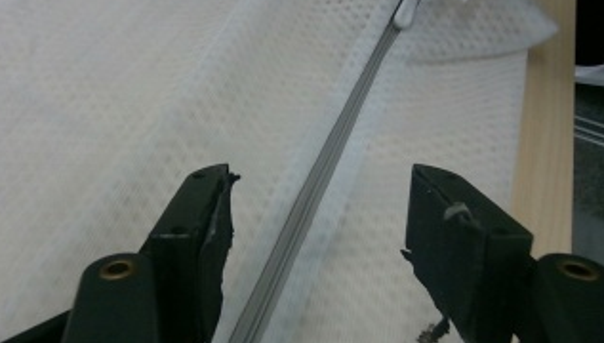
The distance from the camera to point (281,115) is 21.7 cm.
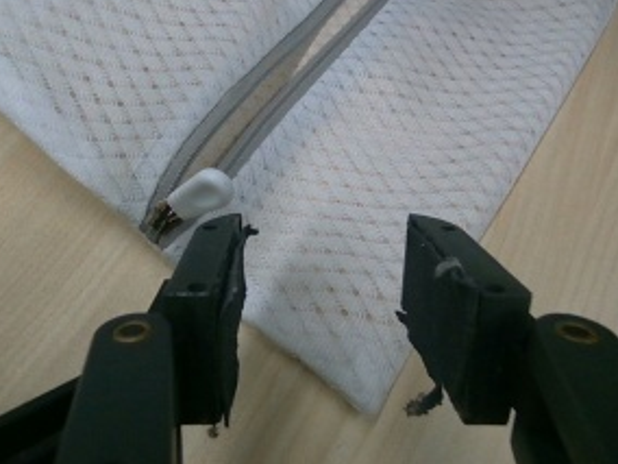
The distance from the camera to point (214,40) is 16.2 cm.
